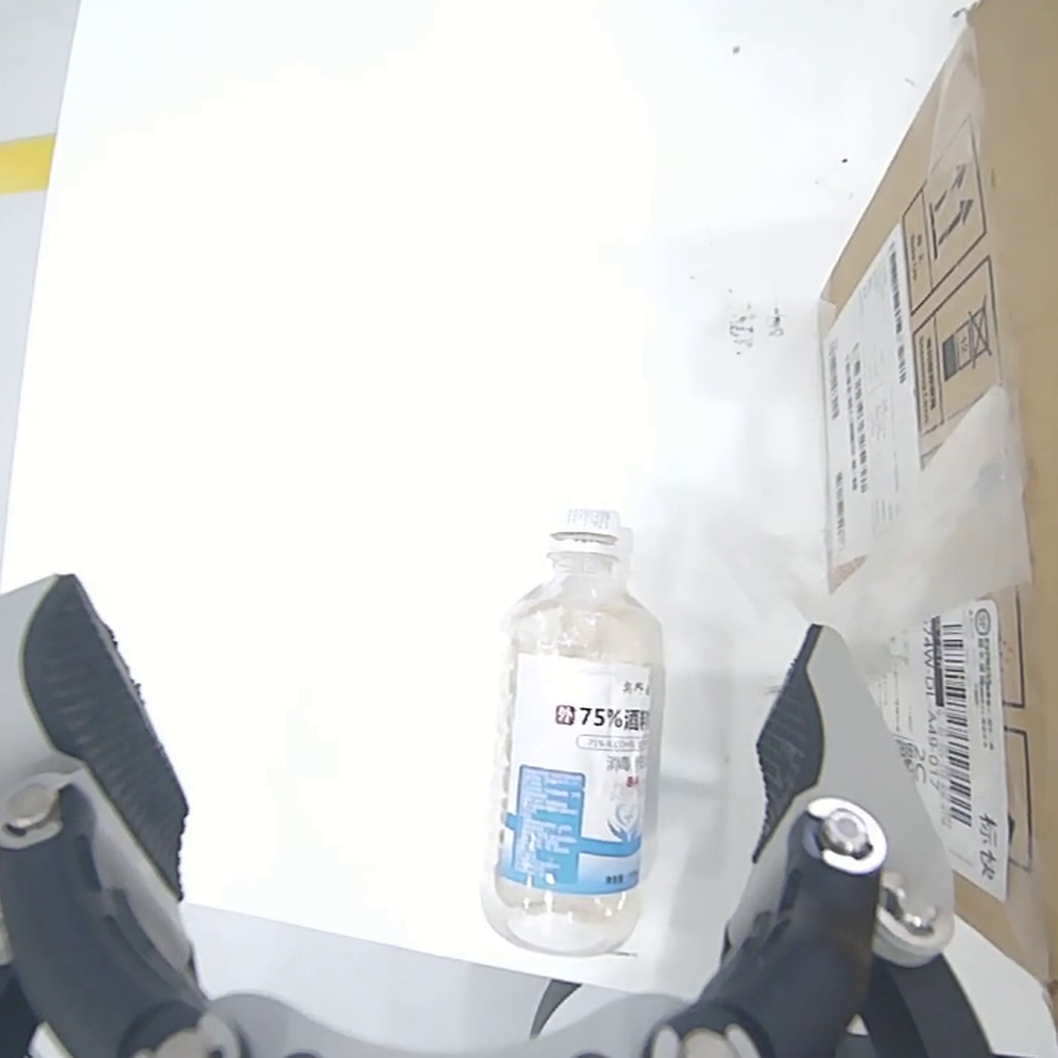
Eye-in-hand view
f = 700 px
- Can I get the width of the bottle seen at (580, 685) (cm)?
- 6 centimeters.
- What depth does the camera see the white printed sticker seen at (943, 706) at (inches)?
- 8 inches.
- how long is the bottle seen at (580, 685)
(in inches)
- 7 inches.
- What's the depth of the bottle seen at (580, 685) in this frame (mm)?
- 271 millimeters.
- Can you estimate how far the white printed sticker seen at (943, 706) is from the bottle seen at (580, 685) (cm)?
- 12 centimeters.
